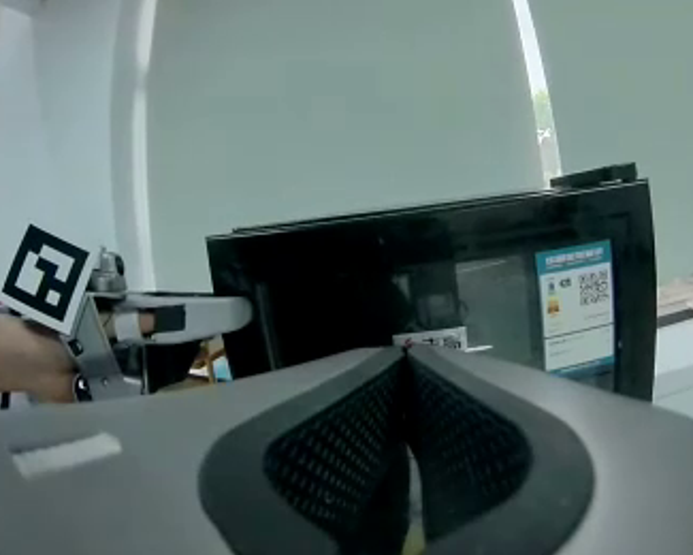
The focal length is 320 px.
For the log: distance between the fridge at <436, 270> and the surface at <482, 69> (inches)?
About 40.3 inches.
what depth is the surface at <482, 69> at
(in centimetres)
It's 88.6 centimetres away.
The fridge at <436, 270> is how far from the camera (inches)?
Looks like 9.8 inches.
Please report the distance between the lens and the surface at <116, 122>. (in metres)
Approximately 1.324 metres.
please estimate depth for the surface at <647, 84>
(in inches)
That's 27.4 inches.
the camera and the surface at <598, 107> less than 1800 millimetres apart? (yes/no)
yes
